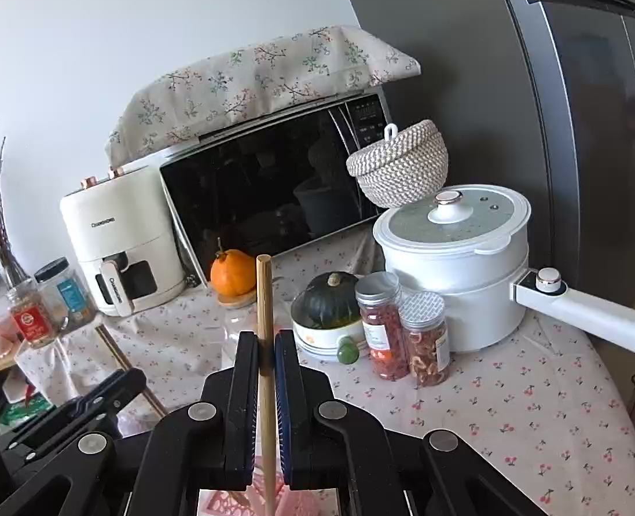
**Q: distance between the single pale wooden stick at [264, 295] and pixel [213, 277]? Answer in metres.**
0.446 m

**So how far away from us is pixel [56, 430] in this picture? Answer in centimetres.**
17.0 cm

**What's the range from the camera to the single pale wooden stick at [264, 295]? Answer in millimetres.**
127 mm

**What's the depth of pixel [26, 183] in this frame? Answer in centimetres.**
72.7 cm

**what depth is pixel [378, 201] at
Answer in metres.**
0.570 m

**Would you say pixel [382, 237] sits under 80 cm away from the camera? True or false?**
True

